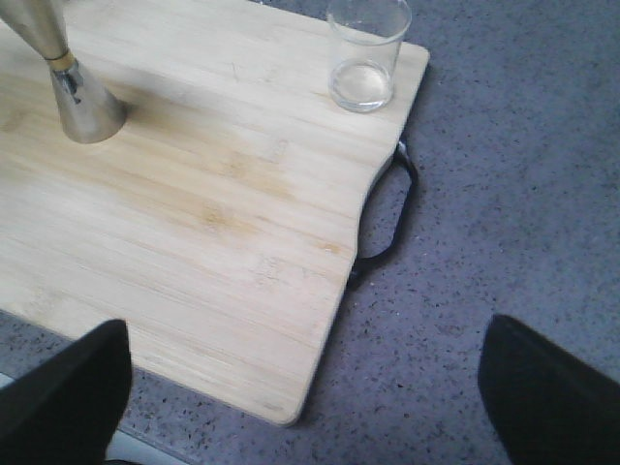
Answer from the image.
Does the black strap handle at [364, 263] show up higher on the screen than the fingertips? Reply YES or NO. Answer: YES
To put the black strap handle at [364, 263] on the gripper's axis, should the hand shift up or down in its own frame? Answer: down
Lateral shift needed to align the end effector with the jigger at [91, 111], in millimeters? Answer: left by 133 mm
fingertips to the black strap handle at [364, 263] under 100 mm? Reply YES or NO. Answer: NO
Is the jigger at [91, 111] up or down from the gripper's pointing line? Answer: up
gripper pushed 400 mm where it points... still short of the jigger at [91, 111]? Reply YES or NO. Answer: NO
